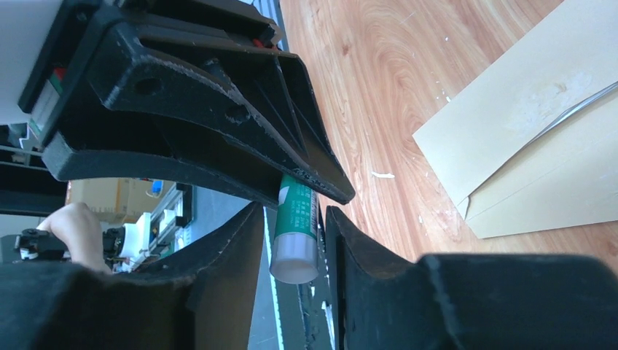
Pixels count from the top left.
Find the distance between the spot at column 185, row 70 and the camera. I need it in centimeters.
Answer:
Around 9.1 cm
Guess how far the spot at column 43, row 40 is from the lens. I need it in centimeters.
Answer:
Around 8.9 cm
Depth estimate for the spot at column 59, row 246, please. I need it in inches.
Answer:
Around 35.4 in
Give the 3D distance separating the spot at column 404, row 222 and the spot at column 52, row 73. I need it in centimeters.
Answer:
Around 30.9 cm
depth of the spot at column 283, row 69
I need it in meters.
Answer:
Around 0.154 m
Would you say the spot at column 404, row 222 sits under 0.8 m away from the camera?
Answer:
Yes
